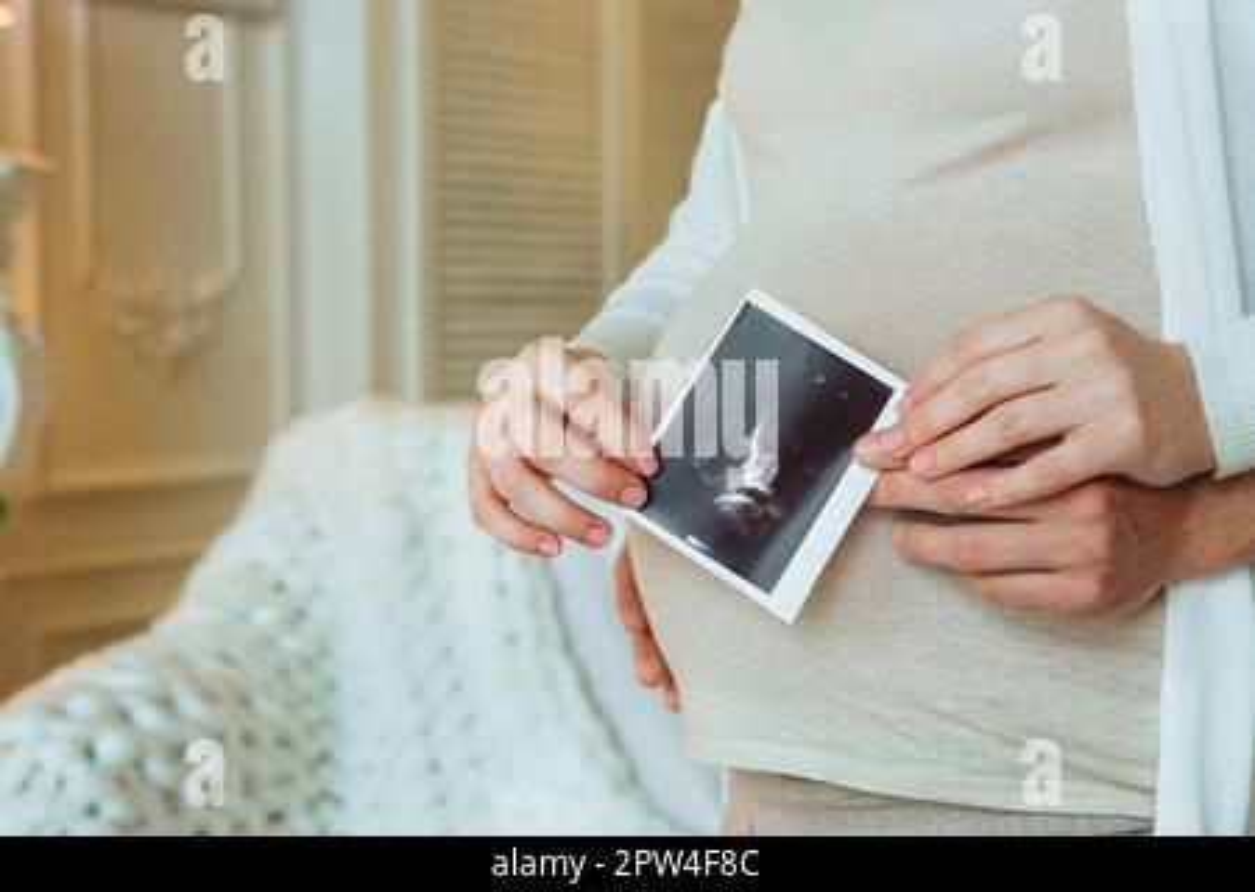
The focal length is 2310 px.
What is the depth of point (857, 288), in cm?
89.1
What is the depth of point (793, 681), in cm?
88.8
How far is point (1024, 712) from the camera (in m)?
0.85
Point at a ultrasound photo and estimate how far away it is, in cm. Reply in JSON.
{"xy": [768, 452], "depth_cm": 87.2}
